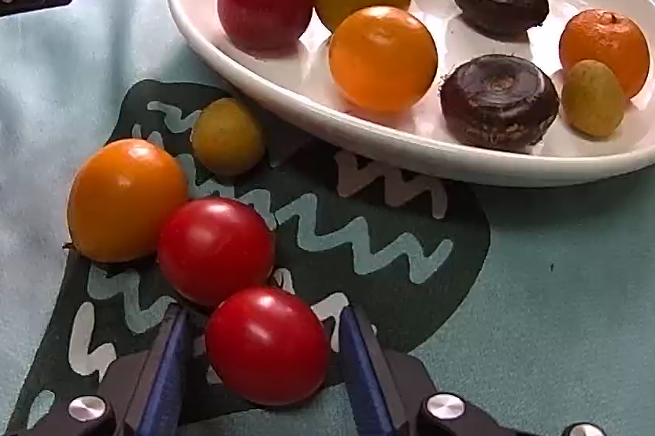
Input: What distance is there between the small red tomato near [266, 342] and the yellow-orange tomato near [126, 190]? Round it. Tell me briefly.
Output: 0.06 m
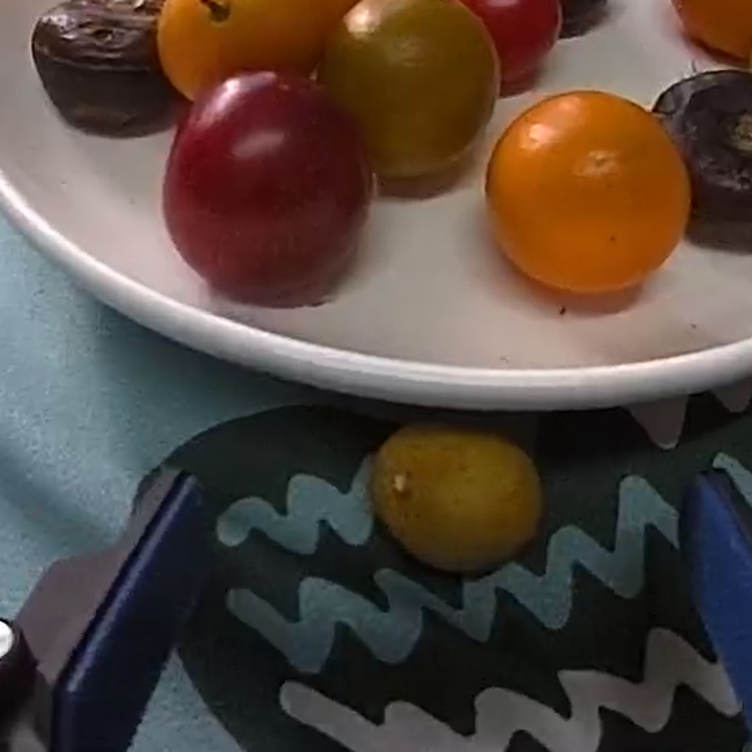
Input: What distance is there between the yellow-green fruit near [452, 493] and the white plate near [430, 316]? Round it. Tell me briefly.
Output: 0.04 m
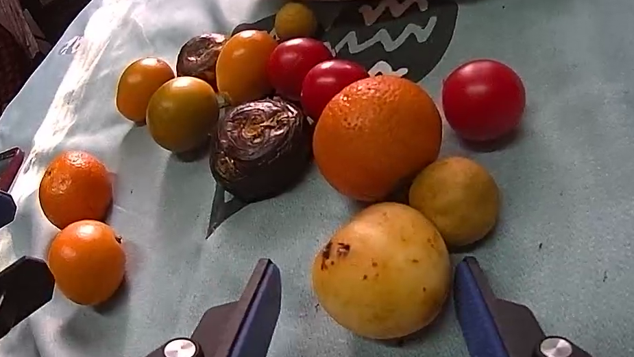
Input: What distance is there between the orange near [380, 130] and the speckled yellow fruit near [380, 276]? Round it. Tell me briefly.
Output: 0.05 m
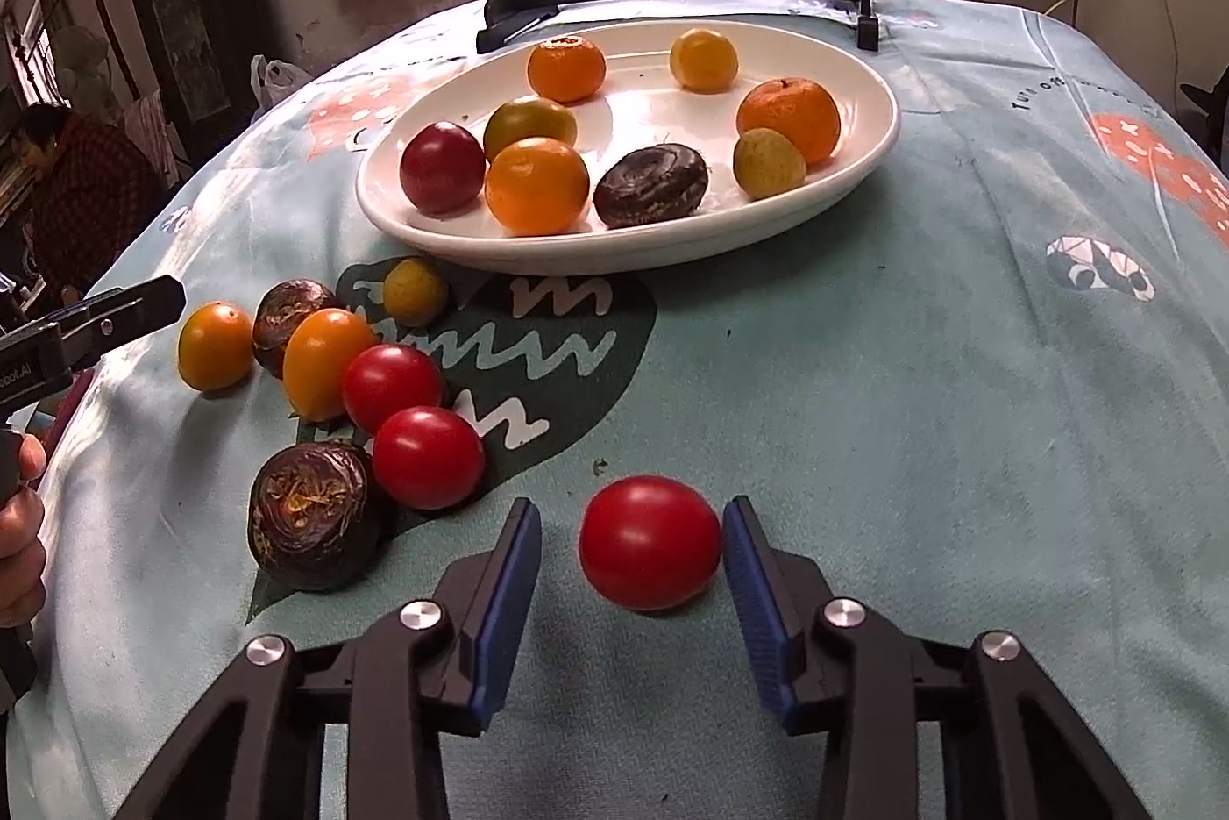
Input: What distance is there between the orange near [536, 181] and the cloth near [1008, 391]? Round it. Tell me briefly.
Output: 0.17 m
